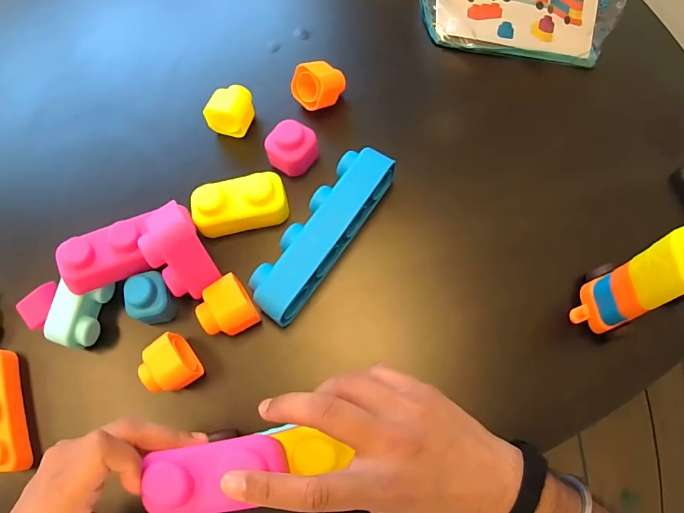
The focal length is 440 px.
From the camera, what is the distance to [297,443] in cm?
25.8

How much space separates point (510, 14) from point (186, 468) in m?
0.57

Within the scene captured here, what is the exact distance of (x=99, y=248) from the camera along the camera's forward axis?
347 millimetres

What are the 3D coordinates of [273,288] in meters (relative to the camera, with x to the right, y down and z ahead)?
(-0.056, 0.026, 0.360)

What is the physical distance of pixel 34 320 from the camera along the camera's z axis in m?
0.35

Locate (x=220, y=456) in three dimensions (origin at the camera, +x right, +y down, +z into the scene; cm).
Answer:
(-6.4, 11.2, 22.0)

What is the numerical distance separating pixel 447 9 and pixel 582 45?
0.19 m

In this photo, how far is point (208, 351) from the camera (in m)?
0.38

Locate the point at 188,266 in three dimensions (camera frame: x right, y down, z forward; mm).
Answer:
(-126, 8, 348)

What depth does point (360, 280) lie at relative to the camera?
0.41 metres

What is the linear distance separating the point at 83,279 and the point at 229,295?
13.6 cm

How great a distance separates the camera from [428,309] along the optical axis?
1.291 feet

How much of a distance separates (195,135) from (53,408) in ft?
1.12

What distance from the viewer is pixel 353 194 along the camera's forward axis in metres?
0.38

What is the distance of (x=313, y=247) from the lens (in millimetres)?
369

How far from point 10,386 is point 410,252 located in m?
0.43

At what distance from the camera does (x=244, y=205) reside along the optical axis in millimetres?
390
